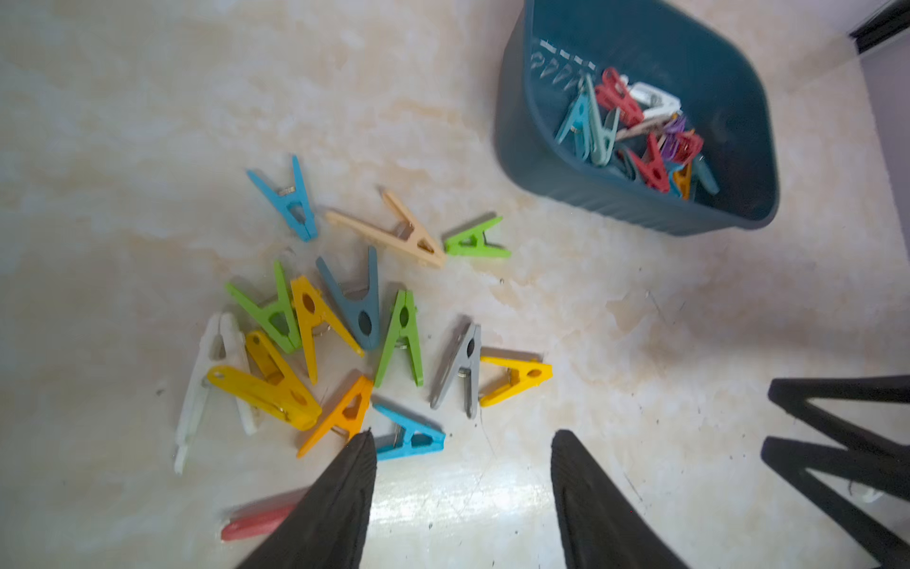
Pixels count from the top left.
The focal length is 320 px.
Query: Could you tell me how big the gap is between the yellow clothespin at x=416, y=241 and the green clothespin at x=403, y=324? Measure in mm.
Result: 20 mm.
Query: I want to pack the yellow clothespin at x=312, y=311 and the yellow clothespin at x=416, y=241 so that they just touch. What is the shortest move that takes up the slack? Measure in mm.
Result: 36 mm.
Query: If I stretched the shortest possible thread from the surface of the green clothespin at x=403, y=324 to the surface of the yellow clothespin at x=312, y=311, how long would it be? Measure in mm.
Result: 12 mm.
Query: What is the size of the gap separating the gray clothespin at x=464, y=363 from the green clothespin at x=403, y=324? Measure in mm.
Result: 10 mm.
